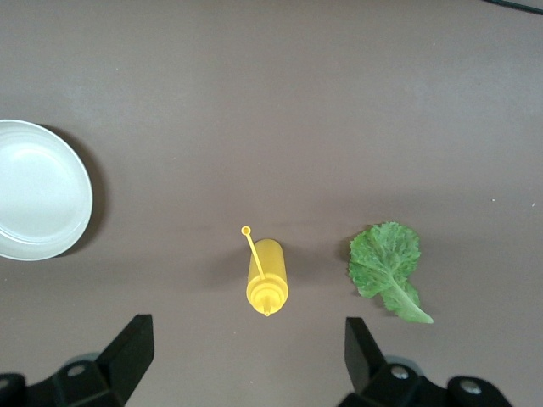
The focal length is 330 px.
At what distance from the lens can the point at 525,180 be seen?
1.621 ft

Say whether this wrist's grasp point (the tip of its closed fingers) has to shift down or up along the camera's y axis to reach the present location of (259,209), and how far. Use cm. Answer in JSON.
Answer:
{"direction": "up", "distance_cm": 5.4}

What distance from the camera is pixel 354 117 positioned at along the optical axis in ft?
1.538

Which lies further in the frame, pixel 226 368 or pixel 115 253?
pixel 226 368

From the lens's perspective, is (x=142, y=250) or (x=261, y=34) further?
(x=142, y=250)

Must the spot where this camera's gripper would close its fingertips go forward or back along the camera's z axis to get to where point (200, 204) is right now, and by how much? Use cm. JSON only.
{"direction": "forward", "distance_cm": 32.5}

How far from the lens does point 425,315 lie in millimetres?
487

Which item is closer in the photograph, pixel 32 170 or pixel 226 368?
pixel 32 170

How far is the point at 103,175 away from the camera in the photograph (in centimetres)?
47.6

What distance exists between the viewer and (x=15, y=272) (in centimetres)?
50.3

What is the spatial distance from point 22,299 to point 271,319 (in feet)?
1.291

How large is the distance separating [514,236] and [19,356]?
819 millimetres

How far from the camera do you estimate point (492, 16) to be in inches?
17.63

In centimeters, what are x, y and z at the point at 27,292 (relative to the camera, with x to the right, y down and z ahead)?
(-38.6, 13.7, 51.0)

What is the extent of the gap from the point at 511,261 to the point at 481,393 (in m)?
0.538

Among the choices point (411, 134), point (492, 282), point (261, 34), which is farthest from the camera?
point (492, 282)

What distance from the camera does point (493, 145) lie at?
48.2 cm

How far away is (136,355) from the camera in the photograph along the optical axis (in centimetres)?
13.2

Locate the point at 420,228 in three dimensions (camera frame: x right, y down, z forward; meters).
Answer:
(0.227, 0.036, 0.506)

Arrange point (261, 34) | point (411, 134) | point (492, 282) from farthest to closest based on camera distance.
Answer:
point (492, 282)
point (411, 134)
point (261, 34)

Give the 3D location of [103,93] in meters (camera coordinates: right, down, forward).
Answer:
(-0.236, -0.155, 0.452)

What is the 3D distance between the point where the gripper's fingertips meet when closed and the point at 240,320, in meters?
0.389

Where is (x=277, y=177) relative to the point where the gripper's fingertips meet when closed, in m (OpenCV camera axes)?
(0.017, -0.100, 0.319)

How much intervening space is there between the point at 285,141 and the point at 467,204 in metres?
0.295

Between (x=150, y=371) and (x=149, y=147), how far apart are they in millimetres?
369

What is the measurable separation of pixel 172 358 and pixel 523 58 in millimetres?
700

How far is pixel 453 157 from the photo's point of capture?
0.484m
